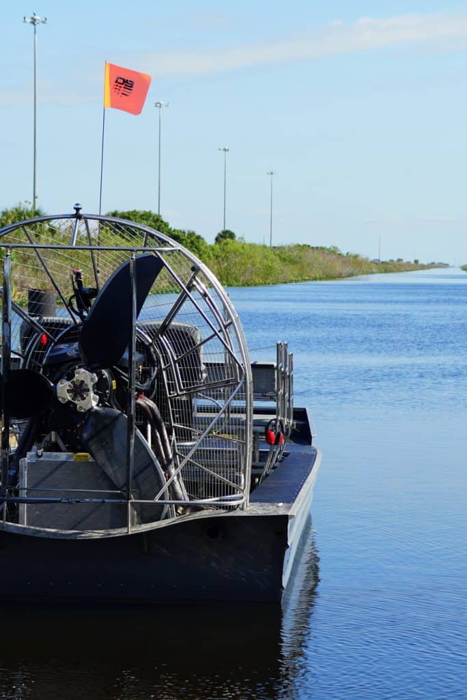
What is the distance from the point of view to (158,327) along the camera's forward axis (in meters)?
12.2

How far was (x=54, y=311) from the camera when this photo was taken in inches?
525

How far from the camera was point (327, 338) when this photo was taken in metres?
44.0

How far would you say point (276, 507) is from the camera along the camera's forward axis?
9977 mm

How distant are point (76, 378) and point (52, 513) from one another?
3.91ft

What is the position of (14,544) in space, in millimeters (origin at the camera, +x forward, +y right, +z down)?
(9812, -1743, 1550)

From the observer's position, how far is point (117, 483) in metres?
9.92

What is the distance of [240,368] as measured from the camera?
1045cm

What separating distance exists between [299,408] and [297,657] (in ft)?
19.9

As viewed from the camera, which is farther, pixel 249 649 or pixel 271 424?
pixel 271 424

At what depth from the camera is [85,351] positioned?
380 inches

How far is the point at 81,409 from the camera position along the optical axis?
32.1 ft

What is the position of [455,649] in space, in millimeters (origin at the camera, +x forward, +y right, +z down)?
(9930, 1786, 2417)

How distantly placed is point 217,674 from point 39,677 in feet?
4.34

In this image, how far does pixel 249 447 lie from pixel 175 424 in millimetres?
1490

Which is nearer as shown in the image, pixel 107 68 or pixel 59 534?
pixel 59 534

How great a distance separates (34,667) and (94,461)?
1.67m

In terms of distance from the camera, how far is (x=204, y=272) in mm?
10109

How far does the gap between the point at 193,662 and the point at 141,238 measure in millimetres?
4487

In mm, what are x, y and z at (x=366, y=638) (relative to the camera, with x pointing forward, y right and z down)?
(10195, 1098, 2391)

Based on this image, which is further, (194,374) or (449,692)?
(194,374)
